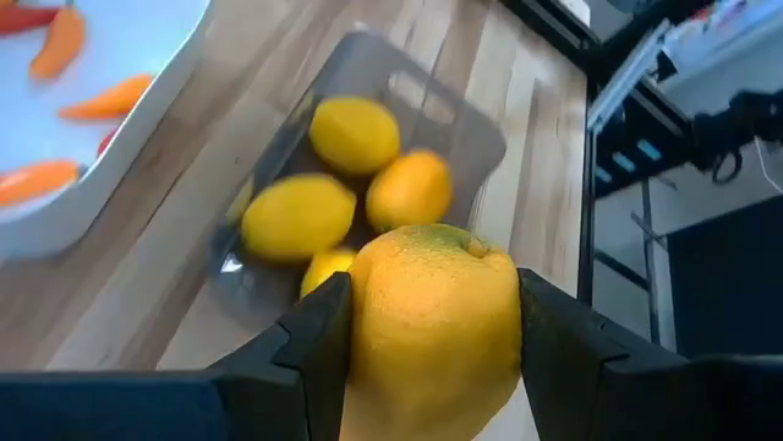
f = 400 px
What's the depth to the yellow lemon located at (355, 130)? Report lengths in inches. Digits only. 10.9
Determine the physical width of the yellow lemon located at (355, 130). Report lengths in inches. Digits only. 2.5
